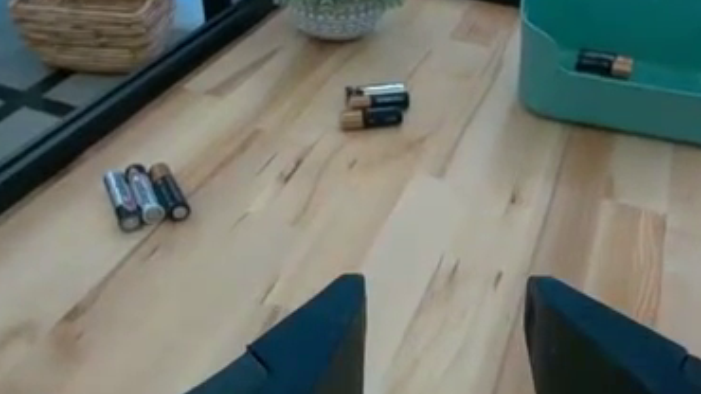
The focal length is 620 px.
Q: Is the target, the silver-and-black AA battery located at (120, 194), left or right of where the fingers are? Format: JSON
A: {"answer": "left"}
Q: if the hand moves 60 cm straight ahead, does it still fall short of the silver-and-black AA battery located at (120, 194)
Format: JSON
A: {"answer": false}
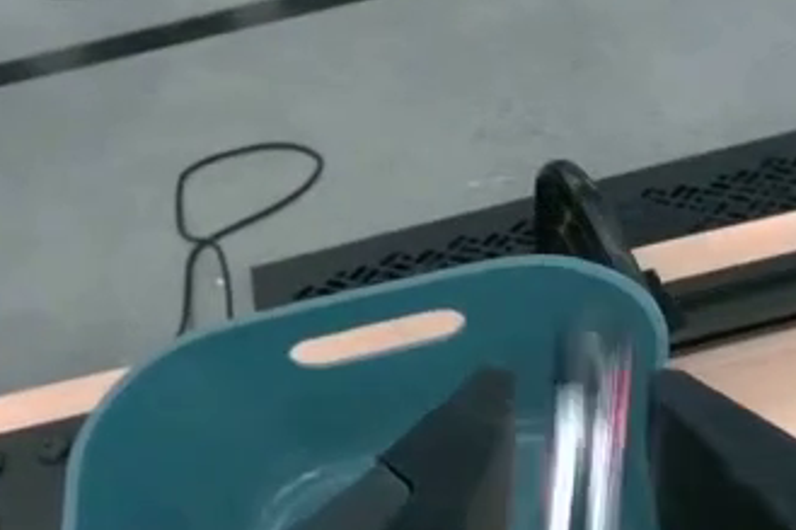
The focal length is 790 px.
Q: Is the target, the teal bin located at (233, 434), left or right of where the fingers are? Format: JSON
A: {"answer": "left"}
Q: if the hand moves 20 cm straight ahead, does it still fall short of the teal bin located at (233, 434)
Format: JSON
A: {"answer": false}
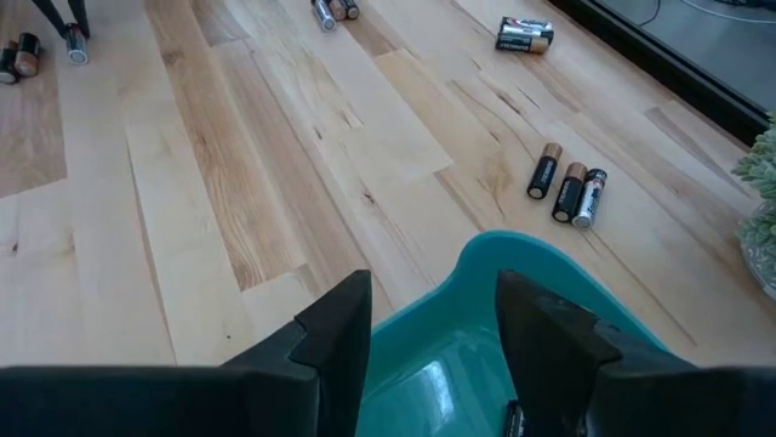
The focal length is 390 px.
Q: Is the target, the teal bin located at (438, 389), left or right of where the fingers are? Format: JSON
A: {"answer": "right"}
Q: if the hand moves 12 cm straight ahead, does it still fall short of the dark battery located at (564, 210)
Format: JSON
A: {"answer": true}
